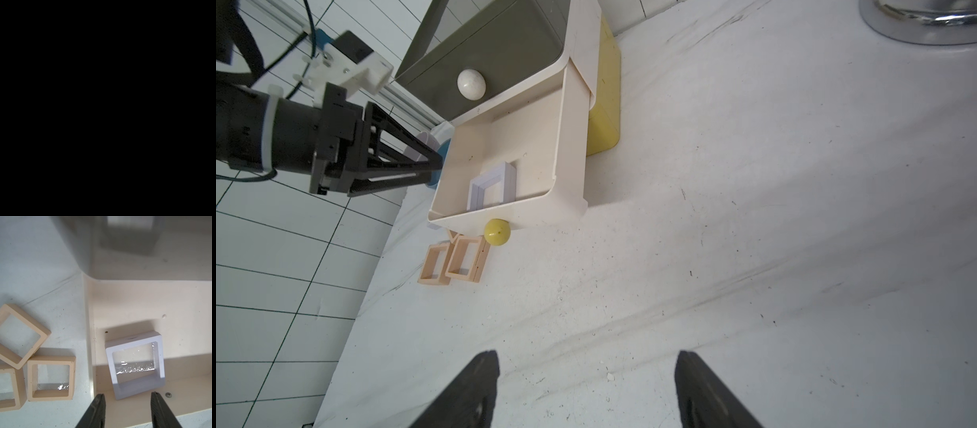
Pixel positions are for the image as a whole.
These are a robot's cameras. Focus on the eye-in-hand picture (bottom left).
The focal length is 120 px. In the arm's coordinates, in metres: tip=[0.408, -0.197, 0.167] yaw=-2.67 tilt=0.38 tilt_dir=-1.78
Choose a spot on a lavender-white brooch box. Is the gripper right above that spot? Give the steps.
Lavender-white brooch box: pixel (138, 386)
Where the gripper would land: (109, 356)
Offset right in the picture ≈ 0.045 m
Offset up in the picture ≈ -0.054 m
Picture right, in the arm's axes = (cos(yaw), sin(yaw)) = (cos(-2.67), sin(-2.67)) = (-0.891, -0.454)
Picture up, in the arm's axes = (-sin(yaw), cos(yaw)) = (0.454, -0.891)
Move = offset right · picture right + offset up · picture up = 0.045 · (-0.891, -0.454) + (-0.054) · (0.454, -0.891) = (-0.065, 0.028) m
Goal = tip + move = (0.408, -0.197) + (-0.065, 0.028) = (0.343, -0.169) m
Distance to move = √((-0.065)² + 0.028²) = 0.071 m
Lined up (within 0.02 m)? 0.071 ≥ 0.02, so no
